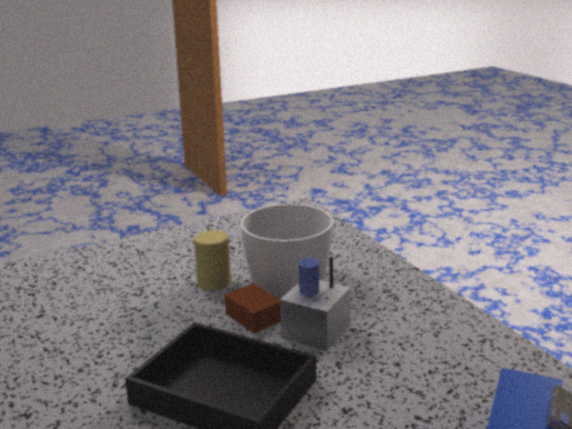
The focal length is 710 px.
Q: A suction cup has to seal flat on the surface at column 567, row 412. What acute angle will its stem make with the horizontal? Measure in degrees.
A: 60
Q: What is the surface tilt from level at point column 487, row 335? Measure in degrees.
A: 0
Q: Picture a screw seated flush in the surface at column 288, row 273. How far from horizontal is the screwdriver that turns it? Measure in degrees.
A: 10
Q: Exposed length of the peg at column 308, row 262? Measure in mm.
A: 38
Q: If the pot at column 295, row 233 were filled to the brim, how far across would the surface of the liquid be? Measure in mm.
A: 121
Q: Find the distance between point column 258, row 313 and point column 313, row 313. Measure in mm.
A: 81
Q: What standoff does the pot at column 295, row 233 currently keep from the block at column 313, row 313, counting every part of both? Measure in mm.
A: 31
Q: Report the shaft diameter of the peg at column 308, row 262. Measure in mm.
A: 25
